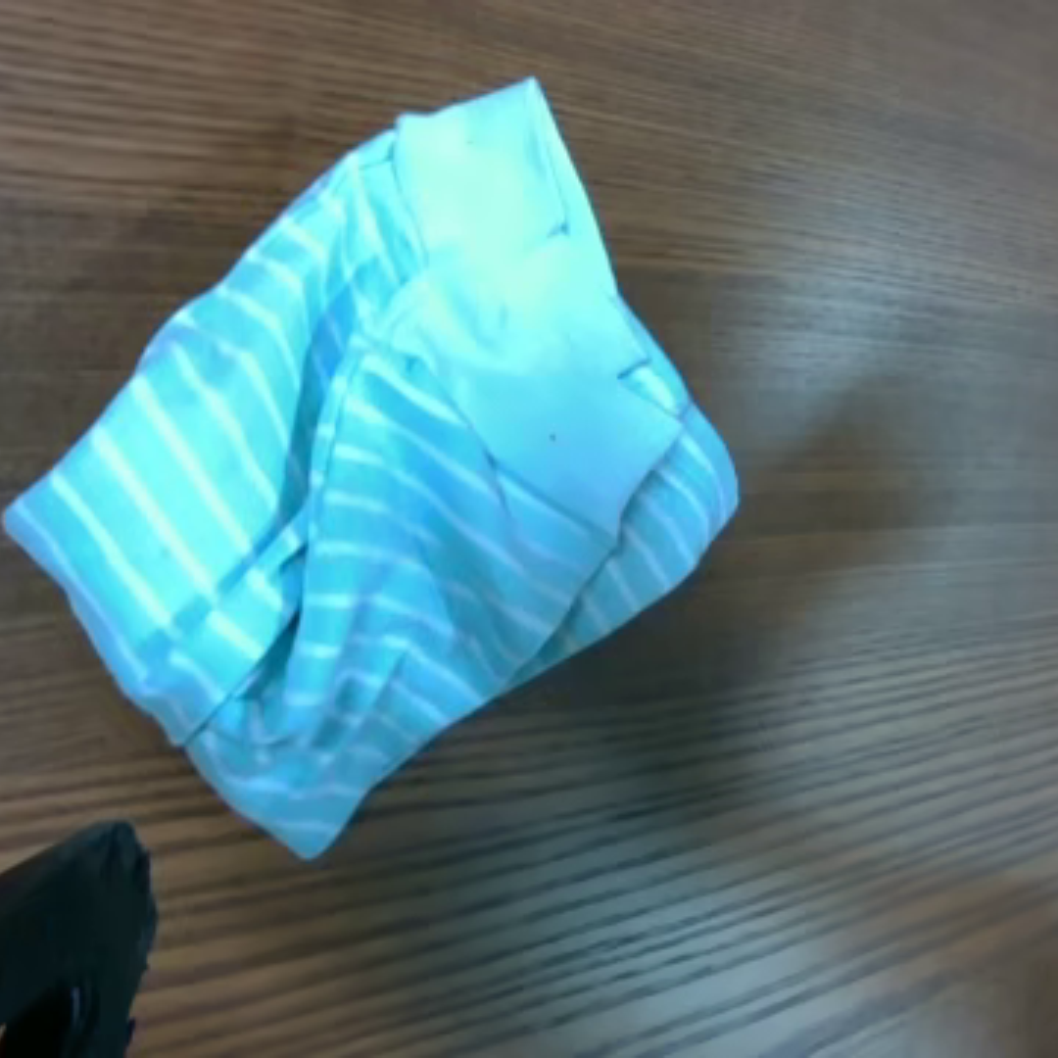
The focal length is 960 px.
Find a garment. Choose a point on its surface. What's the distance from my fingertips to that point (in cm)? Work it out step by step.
Where the fingertips would meet: pixel (609, 868), depth: about 9.5 cm
Garment: pixel (392, 486), depth: about 19.8 cm
Forward = object depth - fingertip depth = 19.8 - 9.5 = 10.3 cm
Right of the fingertips: about -4.6 cm
Down from the fingertips: about -4.3 cm
Straight-line distance = sqrt(forward^2 + right^2 + down^2) = sqrt(10.3^2 + (-4.6)^2 + (-4.3)^2) = 12.1 cm
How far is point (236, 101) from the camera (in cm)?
20.7
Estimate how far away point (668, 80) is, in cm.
26.4
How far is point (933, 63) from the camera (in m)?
0.318
